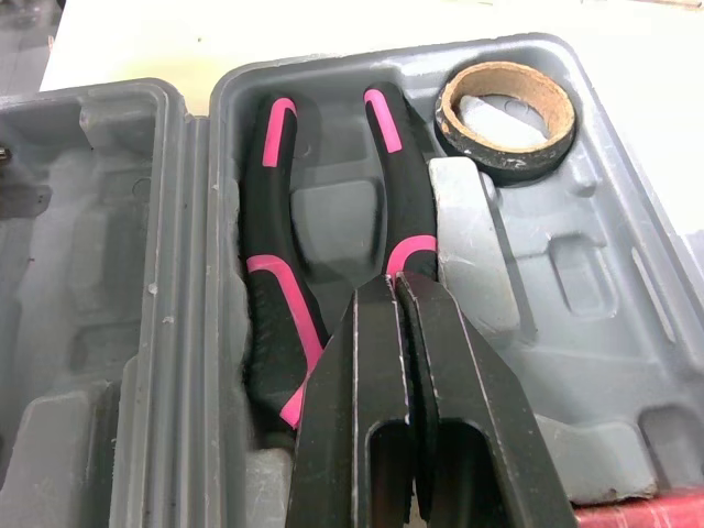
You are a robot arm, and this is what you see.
[request] After a pan to centre the brown tape roll that goes twice as far as needed, on which side of centre does the brown tape roll end up, left or right?
[reply] Left
[request] If the robot shifts sideways to the camera's left, does it go away from or toward the brown tape roll?
[reply] Away from
